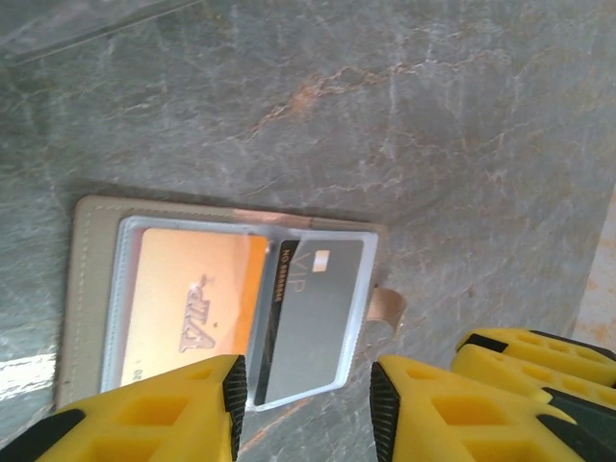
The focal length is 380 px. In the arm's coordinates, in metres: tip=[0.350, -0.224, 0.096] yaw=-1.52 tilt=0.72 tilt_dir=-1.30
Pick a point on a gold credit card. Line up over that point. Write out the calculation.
Gold credit card: pixel (197, 281)
Spot straight below the gripper: (185, 279)
Offset right in the image ~ 0.005 m
Offset up in the image ~ -0.003 m
Image right, in the arm's axes = (cos(yaw), sin(yaw)) = (cos(-1.52), sin(-1.52)) = (0.051, -0.999)
Image up, in the arm's axes = (-sin(yaw), cos(yaw)) = (0.999, 0.051)
Move = offset right * image right + offset up * image up = 0.005 * (0.051, -0.999) + (-0.003) * (0.999, 0.051) = (-0.003, -0.005) m
Goal = tip + move = (0.350, -0.224) + (-0.003, -0.005) = (0.347, -0.229) m
Distance to move = sqrt((-0.003)**2 + (-0.005)**2) = 0.006 m
Lined up already (within 0.02 m)? 0.006 < 0.02, so yes
